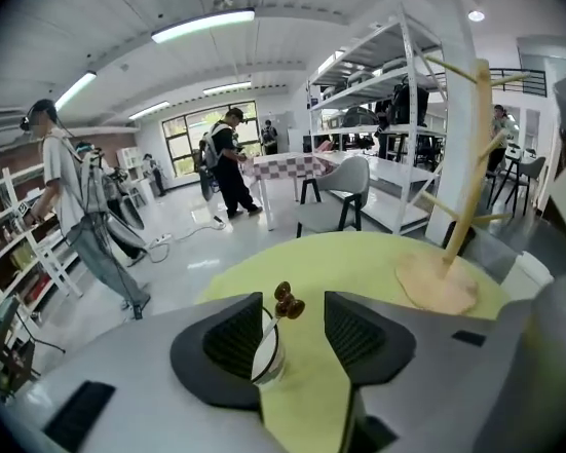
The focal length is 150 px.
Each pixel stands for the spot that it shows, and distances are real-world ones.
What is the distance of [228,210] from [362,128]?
6.452 ft

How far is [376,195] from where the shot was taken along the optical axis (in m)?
1.83

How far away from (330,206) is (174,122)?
594.4 cm

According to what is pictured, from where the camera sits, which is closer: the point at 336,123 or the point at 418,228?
the point at 418,228

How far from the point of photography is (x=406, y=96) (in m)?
0.66

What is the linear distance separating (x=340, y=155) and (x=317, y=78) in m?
1.23

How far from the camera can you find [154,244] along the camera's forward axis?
1788 millimetres

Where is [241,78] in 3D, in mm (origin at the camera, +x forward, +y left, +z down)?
(2881, 1091, -3657)

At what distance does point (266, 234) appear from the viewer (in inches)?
69.87

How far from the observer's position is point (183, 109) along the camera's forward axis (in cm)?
379.6

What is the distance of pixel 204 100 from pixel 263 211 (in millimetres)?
4638

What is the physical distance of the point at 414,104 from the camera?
0.64 m

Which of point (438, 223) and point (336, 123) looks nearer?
point (438, 223)

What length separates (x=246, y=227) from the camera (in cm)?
197.0

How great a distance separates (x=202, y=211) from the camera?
2667 millimetres

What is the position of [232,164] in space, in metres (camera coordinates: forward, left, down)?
(1.745, 0.611, -0.734)

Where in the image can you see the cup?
(269, 359)

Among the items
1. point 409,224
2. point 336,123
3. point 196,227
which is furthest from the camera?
point 196,227
